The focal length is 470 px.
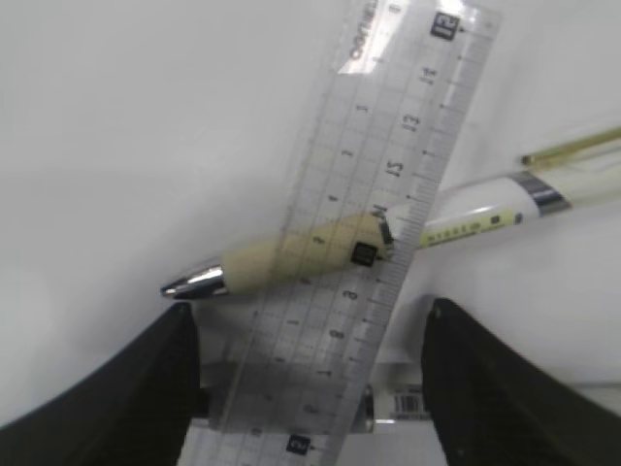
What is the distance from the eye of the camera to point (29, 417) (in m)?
0.072

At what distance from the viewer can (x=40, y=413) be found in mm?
73

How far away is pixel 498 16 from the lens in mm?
95

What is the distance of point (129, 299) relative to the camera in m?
0.120

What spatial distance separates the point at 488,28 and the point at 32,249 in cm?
11.5

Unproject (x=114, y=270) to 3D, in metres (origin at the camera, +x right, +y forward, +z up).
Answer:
(-0.049, 0.119, -0.014)

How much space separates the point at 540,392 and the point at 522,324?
4.7cm

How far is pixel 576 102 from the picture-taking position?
0.111 metres

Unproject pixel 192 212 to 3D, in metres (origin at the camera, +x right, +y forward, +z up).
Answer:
(-0.029, 0.116, 0.001)

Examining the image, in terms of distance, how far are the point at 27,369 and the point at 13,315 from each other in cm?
1.5

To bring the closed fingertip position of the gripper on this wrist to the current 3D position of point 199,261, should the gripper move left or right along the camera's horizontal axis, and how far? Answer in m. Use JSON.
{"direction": "left", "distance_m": 0.027}

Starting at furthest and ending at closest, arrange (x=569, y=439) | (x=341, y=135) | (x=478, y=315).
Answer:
(x=478, y=315), (x=341, y=135), (x=569, y=439)

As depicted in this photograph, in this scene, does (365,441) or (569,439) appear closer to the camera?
(569,439)

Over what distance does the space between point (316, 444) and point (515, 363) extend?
53 millimetres

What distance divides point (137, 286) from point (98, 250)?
0.042ft

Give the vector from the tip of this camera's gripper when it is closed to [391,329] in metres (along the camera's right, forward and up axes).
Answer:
(0.021, 0.001, -0.004)

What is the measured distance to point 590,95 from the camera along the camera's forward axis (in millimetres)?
110

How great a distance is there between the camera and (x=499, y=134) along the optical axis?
0.112 metres

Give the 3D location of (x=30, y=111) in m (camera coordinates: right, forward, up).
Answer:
(-0.066, 0.112, 0.024)

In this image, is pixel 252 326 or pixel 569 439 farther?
pixel 252 326

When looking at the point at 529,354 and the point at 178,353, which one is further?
the point at 529,354

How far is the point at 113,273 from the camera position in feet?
0.391

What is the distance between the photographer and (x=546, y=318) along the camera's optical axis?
0.121m

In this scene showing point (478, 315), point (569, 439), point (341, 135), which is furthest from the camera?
point (478, 315)

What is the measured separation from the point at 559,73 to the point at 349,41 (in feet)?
0.167

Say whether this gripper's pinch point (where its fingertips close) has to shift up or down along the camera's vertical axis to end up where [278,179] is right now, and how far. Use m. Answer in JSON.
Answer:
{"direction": "up", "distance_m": 0.034}

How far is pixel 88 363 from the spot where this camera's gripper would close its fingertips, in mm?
58
